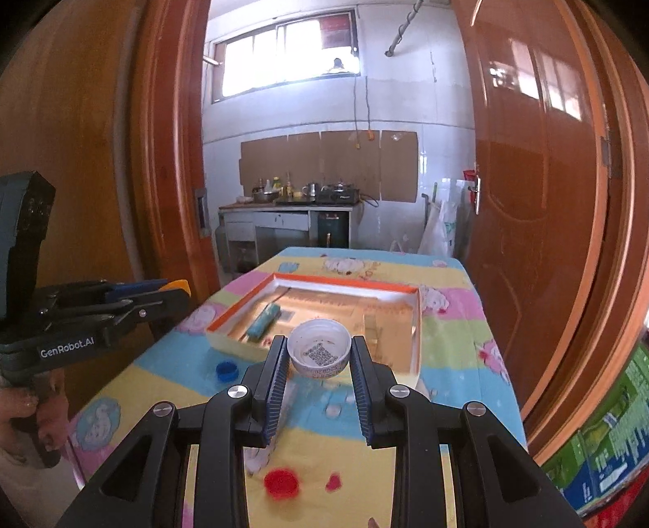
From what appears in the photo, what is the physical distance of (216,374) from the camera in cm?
29.3

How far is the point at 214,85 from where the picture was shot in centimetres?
229.0

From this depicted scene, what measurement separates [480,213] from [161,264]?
3.927 ft

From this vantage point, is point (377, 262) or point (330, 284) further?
point (377, 262)

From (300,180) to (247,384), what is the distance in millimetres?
2490

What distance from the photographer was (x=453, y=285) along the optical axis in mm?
526

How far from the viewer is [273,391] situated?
0.078 meters

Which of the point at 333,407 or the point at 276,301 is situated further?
the point at 276,301

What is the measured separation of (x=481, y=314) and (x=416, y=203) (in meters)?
1.936

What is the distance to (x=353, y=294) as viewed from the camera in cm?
49.1

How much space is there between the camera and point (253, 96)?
222.9 cm

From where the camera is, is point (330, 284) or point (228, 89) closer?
point (330, 284)

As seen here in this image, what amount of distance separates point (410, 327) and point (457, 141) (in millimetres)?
2211

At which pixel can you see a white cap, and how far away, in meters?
[318, 354], 0.118 meters

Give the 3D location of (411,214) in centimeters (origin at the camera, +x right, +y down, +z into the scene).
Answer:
(78.5, -45.6, 219.0)

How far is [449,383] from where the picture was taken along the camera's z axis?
0.878 feet

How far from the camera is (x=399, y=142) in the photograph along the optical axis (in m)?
2.042

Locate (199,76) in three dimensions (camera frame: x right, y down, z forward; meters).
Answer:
(-0.263, -0.404, 0.381)
